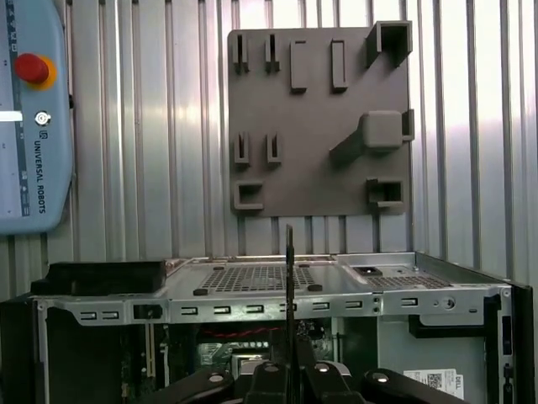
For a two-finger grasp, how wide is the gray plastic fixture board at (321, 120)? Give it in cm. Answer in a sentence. The width of the gray plastic fixture board at (321, 120) is 20 cm.
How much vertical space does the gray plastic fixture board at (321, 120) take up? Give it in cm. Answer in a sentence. As it sits, the gray plastic fixture board at (321, 120) is 14 cm tall.
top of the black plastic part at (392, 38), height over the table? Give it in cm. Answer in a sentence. Measured up from the table, the highest point of the black plastic part at (392, 38) is at 5 cm.
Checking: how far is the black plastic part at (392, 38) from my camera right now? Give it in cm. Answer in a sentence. The black plastic part at (392, 38) is at a depth of 37 cm.
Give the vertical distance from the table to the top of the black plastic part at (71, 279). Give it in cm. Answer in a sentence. Measured up from the table, the highest point of the black plastic part at (71, 279) is at 15 cm.
